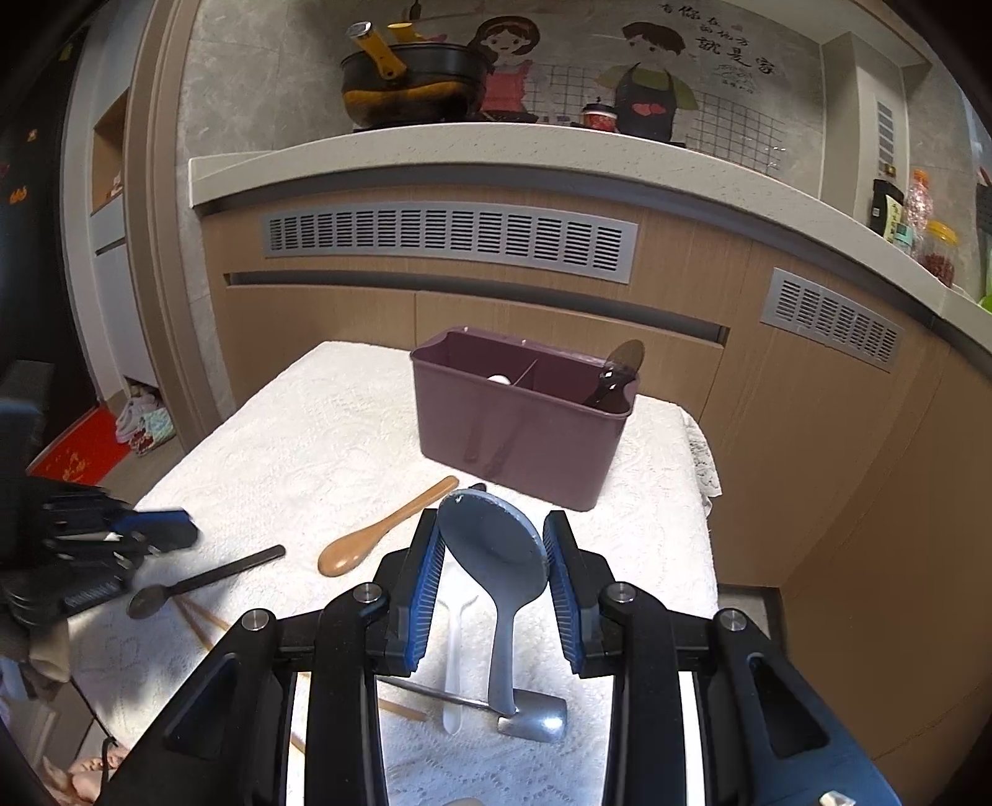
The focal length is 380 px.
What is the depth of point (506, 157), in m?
0.371
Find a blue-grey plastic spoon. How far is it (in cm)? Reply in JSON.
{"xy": [494, 541], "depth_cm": 10.7}
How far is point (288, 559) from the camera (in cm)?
25.6
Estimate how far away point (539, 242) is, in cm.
44.3
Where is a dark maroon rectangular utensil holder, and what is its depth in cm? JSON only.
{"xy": [532, 438], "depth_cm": 30.2}
